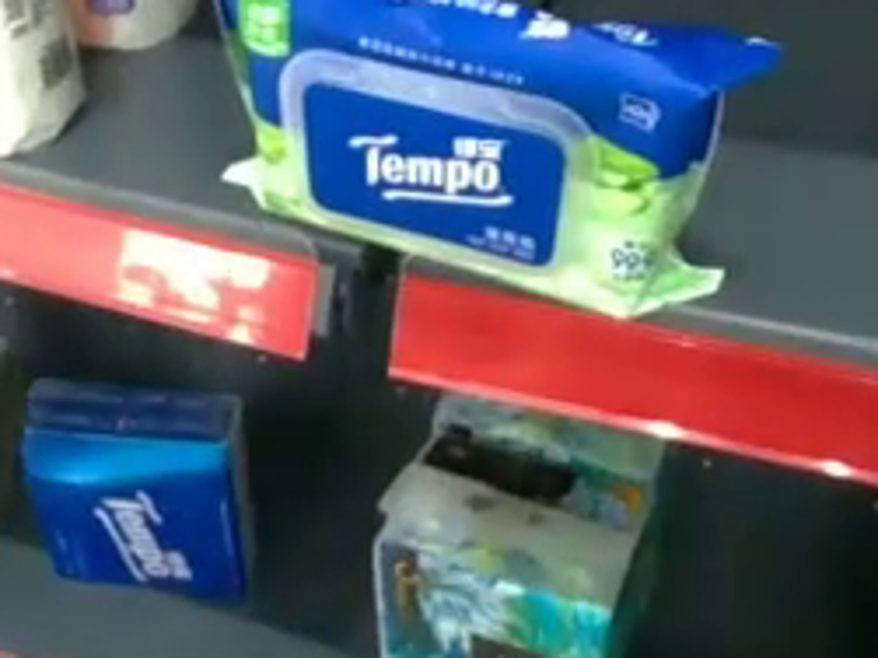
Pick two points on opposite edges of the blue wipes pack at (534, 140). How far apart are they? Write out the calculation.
True size: about 17.2 cm
Endpoints: (234, 71), (704, 180)
Size in pixels = sqrt((704 - 234)^2 + (180 - 71)^2) = 482 px
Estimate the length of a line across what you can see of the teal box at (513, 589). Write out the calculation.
True size: about 13.8 cm
Endpoints: (376, 550), (622, 620)
Size in pixels = sqrt((622 - 376)^2 + (620 - 550)^2) = 256 px
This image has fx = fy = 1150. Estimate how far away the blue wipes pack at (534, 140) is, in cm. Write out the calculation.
Distance from the camera = focal length * true size / size in pixels = 1150 * 17.2 / 482 = 41.0 cm
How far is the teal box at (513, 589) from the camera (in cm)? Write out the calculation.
Distance from the camera = focal length * true size / size in pixels = 1150 * 13.8 / 256 = 62.0 cm
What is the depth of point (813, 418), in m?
0.41
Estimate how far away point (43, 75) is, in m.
0.49
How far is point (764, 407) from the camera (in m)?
0.41
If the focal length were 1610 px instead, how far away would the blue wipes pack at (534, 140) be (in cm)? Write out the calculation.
Distance from the camera = focal length * true size / size in pixels = 1610 * 17.2 / 482 = 57.5 cm
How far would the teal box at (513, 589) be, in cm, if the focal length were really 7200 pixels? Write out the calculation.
Distance from the camera = focal length * true size / size in pixels = 7200 * 13.8 / 256 = 388.1 cm
